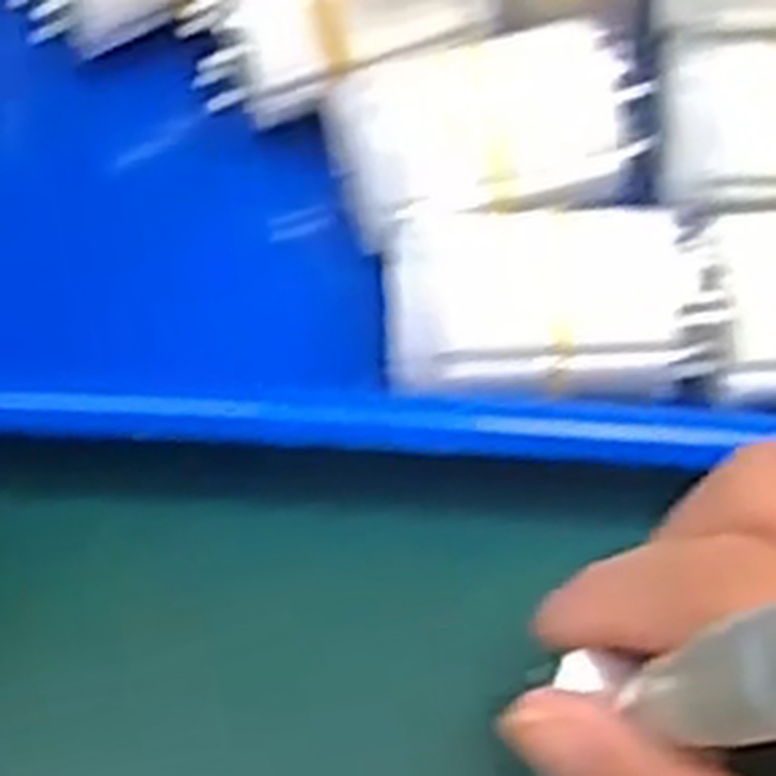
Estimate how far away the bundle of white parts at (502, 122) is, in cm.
34.6
